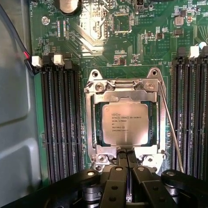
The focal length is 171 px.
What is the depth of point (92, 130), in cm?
16.8
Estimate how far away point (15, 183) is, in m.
0.15
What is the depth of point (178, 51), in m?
0.14
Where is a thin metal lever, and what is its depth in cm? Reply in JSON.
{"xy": [173, 135], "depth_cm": 16.1}
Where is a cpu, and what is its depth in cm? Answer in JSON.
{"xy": [124, 124], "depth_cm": 15.9}
